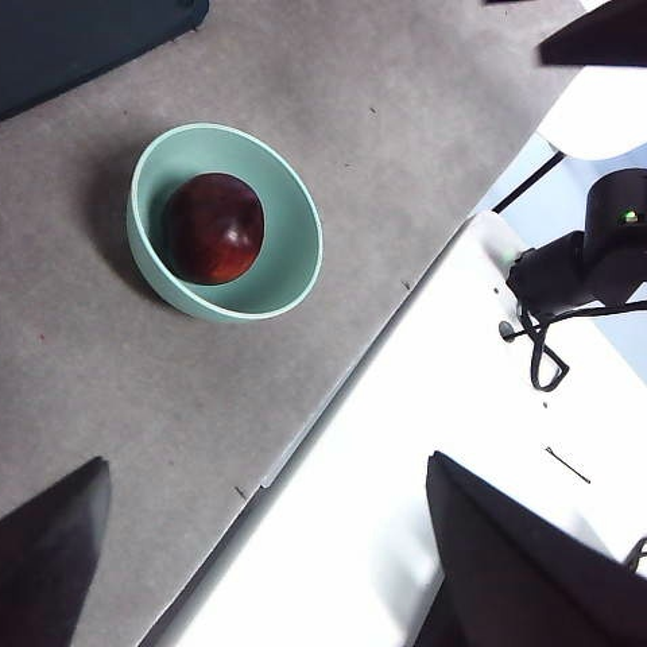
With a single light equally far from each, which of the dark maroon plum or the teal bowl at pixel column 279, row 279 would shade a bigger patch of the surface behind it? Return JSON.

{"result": "the teal bowl"}

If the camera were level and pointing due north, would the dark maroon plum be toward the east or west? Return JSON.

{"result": "west"}

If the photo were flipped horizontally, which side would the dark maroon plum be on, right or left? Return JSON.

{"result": "right"}

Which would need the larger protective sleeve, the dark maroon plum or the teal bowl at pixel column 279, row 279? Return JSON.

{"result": "the teal bowl"}

